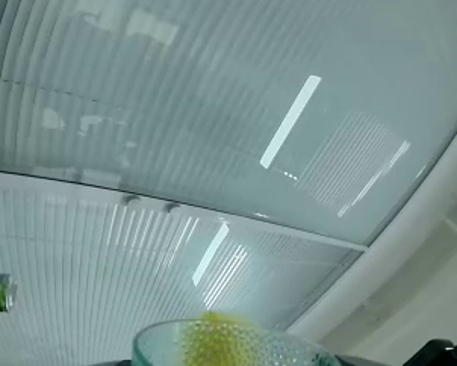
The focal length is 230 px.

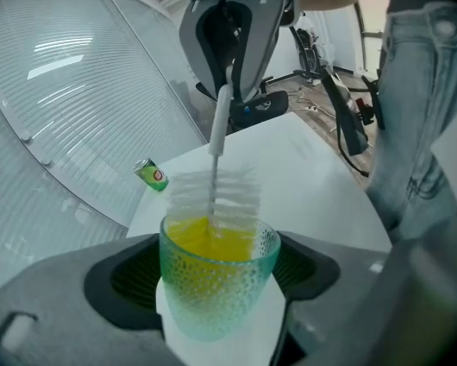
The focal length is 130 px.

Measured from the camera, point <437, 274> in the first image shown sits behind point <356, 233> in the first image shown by 20 in.
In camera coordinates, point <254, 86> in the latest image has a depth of 3 in.
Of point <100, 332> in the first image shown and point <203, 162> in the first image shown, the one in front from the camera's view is point <203, 162> in the first image shown.
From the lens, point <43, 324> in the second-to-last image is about 21 in away.
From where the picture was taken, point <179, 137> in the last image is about 37 in away.
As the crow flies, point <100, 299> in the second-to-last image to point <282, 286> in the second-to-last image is 32 in.
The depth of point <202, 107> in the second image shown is 67 in.
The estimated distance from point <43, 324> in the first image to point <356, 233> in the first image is 54 in.
